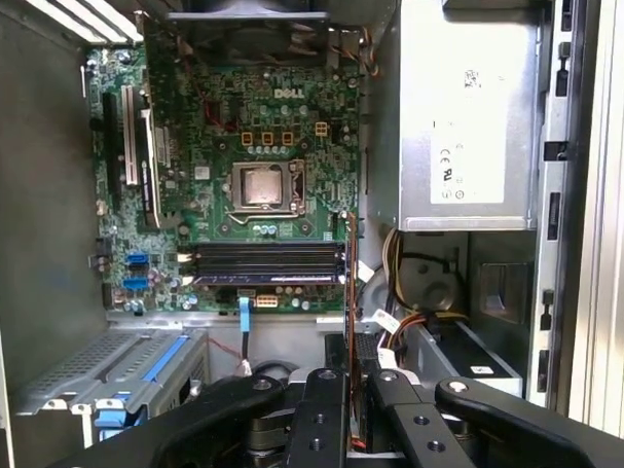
> In three-dimensional space, how far apart are the power supply seen at (465,124) and the CPU socket seen at (263,186)? Give it in inches. Tell me briefly.
7.6 in or so.
> Depth estimate for the CPU socket seen at (263,186), please. Give it in inches. Answer in a sentence.
That's 14.6 in.
> The surface at (596,165) is less than 7 in from camera, true? (yes/no)
no
> In the actual world, the surface at (245,314) is how far from the surface at (596,165)? Give it in inches. Tell me briefly.
Around 11.3 in, point to point.
> How far is the surface at (337,357) located from the surface at (611,148)? Give it in inches. Tell me briefly.
Close to 7.5 in.
